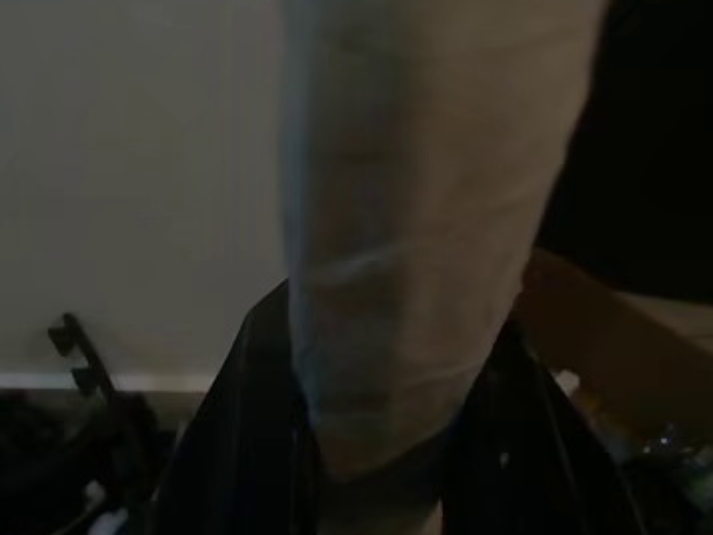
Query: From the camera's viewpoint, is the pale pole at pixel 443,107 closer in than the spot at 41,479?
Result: Yes.
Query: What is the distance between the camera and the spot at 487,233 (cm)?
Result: About 6.1 cm.
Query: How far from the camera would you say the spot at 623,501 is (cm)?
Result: About 6.9 cm.
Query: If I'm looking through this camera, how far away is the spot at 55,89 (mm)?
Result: About 427 mm.
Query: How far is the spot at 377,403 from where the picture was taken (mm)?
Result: About 70 mm.
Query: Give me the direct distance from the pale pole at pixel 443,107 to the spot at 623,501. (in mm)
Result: About 37 mm.
